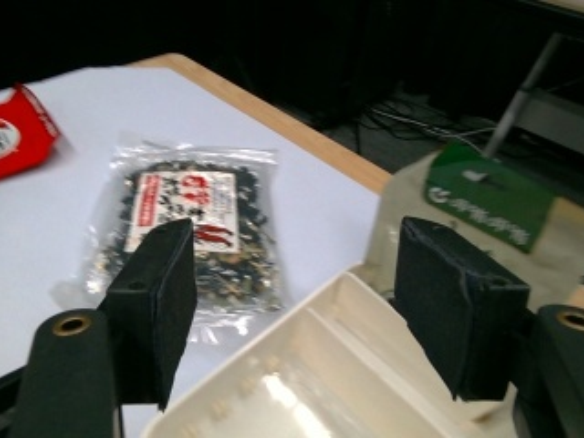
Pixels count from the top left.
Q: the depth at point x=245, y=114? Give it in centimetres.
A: 57.4 centimetres
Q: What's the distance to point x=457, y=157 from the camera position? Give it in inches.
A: 9.8 inches
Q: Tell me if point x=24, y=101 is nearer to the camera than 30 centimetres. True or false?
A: false
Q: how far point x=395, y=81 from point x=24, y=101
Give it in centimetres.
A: 194.0 centimetres
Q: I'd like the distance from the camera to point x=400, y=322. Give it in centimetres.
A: 28.5 centimetres
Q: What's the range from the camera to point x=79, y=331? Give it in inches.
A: 2.4 inches
